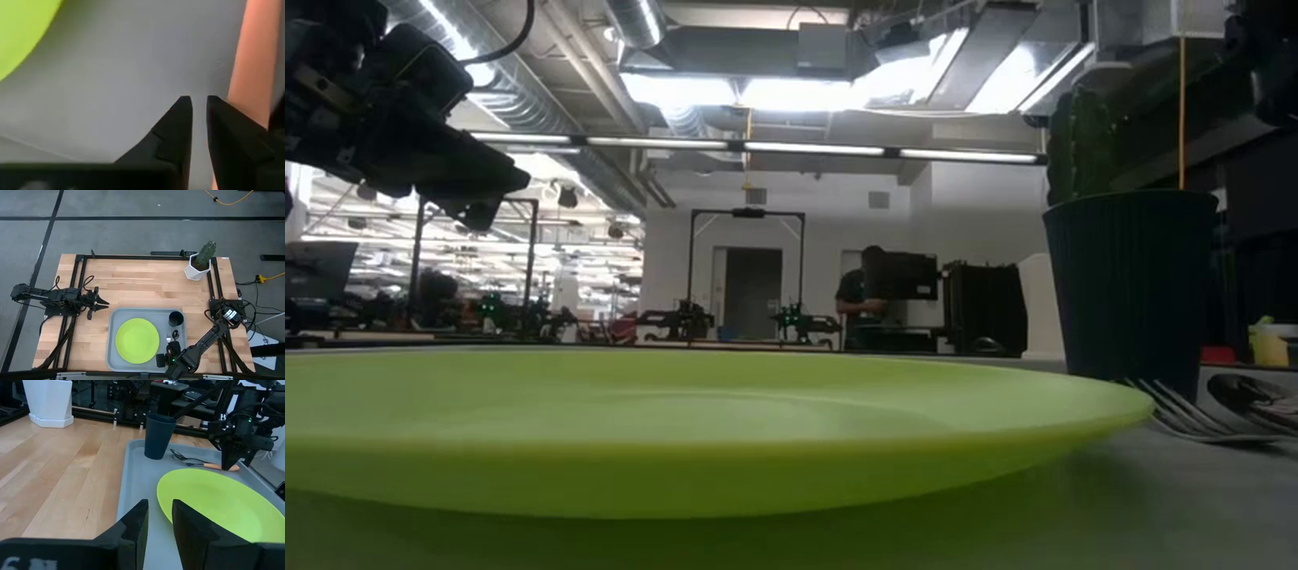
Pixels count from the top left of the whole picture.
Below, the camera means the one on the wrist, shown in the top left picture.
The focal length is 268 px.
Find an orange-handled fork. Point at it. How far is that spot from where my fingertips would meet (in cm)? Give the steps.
Where the fingertips would meet: pixel (201, 106), depth ~ 10.9 cm
Orange-handled fork: pixel (259, 36), depth ~ 9.0 cm
Forward = object depth - fingertip depth = 9.0 - 10.9 = -1.9 cm
Right of the fingertips ~ 1.8 cm
Down from the fingertips ~ -2.7 cm
Distance = sqrt(forward**2 + right**2 + down**2) = sqrt((-1.9)**2 + 1.8**2 + (-2.7)**2) = 3.8 cm
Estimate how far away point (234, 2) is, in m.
0.101
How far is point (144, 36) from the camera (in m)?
0.116
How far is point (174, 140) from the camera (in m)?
0.066
